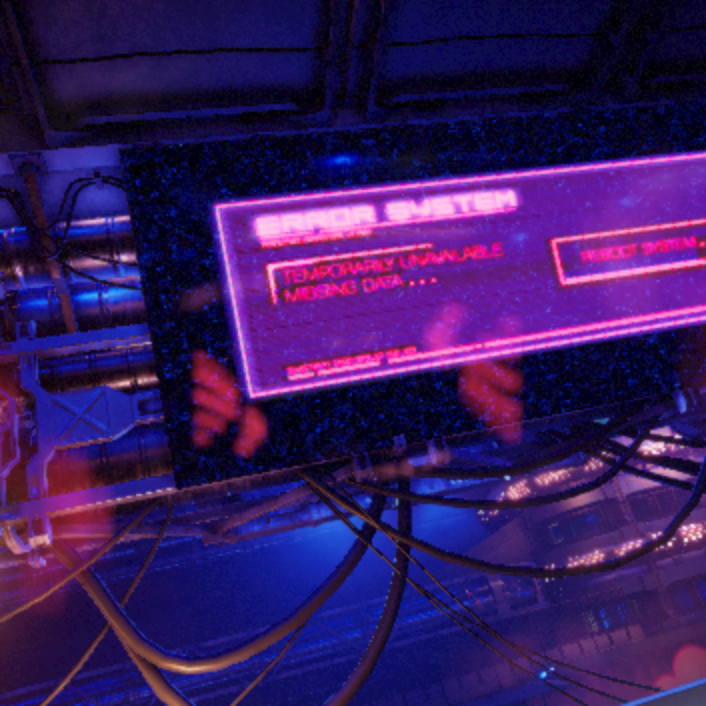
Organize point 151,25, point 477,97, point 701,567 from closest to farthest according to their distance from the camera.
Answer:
point 151,25 → point 477,97 → point 701,567

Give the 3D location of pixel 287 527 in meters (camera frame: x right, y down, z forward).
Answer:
(-1.08, 2.86, 10.25)

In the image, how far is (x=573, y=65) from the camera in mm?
10056

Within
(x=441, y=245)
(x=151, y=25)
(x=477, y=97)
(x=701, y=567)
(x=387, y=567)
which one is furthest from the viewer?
(x=387, y=567)

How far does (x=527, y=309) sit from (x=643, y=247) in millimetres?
2185

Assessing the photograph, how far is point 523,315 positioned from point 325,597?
15.3 feet

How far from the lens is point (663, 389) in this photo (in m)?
9.37

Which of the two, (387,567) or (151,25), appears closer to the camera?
(151,25)

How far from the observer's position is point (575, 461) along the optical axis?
11.6 m

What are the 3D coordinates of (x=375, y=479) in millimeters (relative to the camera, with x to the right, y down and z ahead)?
(324, 1928, 9603)

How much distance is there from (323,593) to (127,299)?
5.24 meters

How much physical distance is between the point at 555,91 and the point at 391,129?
2.93m

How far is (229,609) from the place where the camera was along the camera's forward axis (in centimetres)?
4620

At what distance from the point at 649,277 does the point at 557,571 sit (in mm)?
4551

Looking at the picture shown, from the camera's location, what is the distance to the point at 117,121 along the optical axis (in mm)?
8393

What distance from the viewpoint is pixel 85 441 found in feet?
25.4

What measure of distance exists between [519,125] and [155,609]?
37025 mm

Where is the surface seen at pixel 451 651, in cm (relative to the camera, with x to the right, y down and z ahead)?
(444, 1362, 2852)

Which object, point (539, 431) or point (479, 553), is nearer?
point (539, 431)

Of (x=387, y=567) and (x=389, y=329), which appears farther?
(x=387, y=567)

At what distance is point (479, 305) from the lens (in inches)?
352

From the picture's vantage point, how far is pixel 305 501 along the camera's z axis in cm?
976

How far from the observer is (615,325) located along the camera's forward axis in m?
9.39
